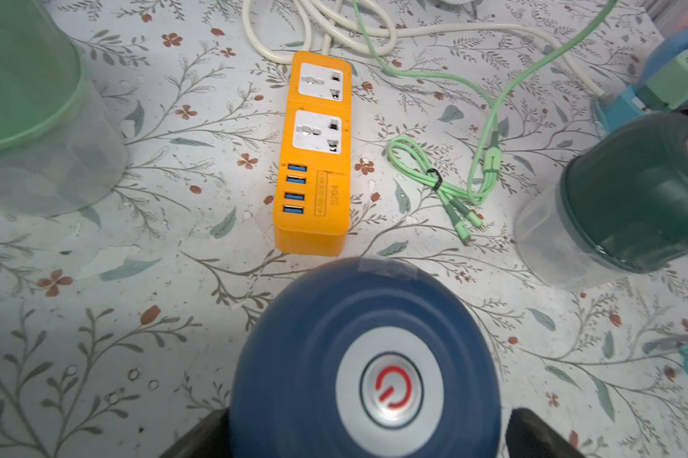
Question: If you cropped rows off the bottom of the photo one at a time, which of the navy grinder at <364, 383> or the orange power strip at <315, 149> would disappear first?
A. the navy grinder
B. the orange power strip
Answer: A.

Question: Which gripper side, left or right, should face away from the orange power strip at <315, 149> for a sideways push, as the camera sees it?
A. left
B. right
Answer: B.

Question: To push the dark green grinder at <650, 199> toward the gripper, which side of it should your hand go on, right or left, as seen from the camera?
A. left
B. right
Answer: B.

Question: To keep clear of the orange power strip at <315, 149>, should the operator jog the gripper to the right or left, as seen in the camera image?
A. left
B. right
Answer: B.

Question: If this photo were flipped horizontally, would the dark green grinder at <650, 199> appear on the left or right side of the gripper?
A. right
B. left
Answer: B.

